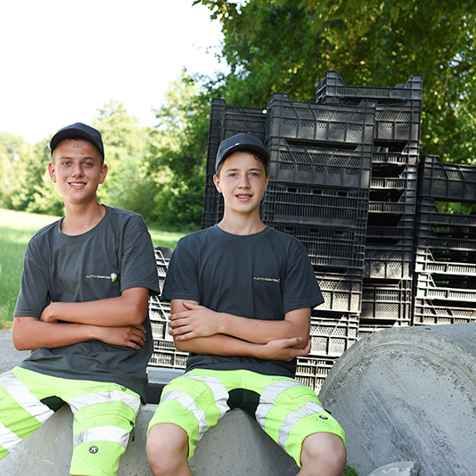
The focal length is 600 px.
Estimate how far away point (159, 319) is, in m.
4.766
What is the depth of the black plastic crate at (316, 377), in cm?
463.7
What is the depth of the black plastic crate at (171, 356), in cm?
471.9
